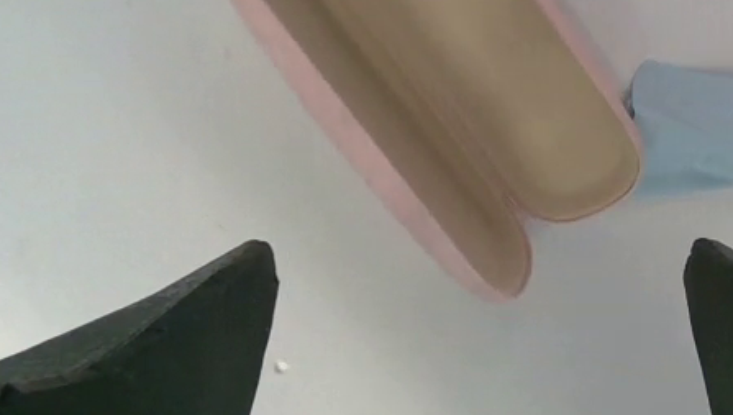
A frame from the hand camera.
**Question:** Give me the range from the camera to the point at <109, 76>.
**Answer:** 26 centimeters

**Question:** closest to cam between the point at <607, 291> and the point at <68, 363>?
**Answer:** The point at <68, 363>

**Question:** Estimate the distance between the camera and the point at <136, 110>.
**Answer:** 26 centimeters

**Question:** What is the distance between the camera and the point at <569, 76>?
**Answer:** 29 centimeters

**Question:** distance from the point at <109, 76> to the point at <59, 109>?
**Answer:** 2 centimeters

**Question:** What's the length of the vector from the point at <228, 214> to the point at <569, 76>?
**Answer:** 15 centimeters

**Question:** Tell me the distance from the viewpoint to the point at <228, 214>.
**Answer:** 27 centimeters

